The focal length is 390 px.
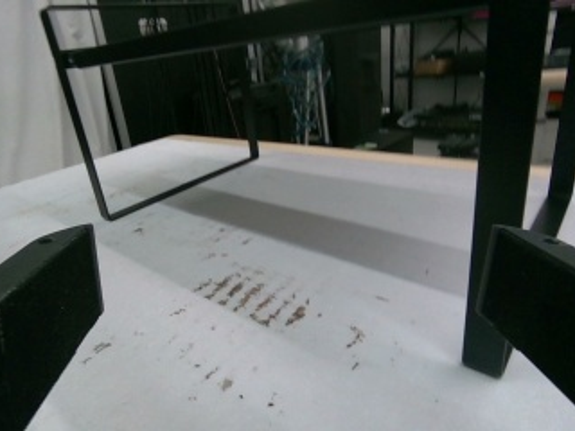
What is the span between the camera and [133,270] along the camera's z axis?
0.874 feet

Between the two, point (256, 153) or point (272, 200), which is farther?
point (256, 153)

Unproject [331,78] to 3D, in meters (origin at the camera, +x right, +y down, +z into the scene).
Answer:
(0.258, -0.820, 2.357)

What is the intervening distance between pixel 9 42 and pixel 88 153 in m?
1.597

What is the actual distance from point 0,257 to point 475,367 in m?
0.342

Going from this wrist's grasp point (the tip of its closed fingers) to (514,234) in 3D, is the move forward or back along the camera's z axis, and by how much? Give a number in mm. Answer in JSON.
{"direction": "back", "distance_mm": 23}

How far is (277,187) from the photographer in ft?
1.280

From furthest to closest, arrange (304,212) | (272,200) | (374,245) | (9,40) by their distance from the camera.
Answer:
(9,40) > (272,200) > (304,212) > (374,245)

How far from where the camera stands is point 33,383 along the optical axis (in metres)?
0.062

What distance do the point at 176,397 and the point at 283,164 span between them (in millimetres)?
328

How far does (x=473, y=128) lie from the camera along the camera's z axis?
8.703ft

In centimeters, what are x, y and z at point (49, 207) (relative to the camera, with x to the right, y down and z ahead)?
(-25.9, -0.9, 40.2)

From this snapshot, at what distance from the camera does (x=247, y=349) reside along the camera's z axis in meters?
0.190

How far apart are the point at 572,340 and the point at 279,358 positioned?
13.0 cm

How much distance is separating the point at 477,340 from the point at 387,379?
3.9cm

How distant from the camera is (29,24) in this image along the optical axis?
149.0 cm

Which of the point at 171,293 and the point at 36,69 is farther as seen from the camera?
the point at 36,69

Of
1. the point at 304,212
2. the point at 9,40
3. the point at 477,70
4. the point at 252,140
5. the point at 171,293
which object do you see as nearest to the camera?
the point at 171,293

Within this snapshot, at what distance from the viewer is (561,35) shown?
133.2 centimetres

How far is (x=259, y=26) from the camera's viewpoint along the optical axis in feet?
0.577

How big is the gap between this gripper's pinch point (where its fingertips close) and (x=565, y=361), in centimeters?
6.7

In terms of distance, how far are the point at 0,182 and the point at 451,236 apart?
1.783m

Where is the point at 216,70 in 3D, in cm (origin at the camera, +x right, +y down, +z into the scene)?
(-26.6, -54.1, 143.9)

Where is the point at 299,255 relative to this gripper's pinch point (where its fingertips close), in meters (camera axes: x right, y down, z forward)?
(0.009, 0.021, 0.153)

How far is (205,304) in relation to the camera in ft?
0.737

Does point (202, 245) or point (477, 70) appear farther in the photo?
point (477, 70)

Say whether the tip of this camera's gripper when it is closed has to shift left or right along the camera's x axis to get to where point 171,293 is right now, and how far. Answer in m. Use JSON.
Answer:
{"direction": "left", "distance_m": 0.071}
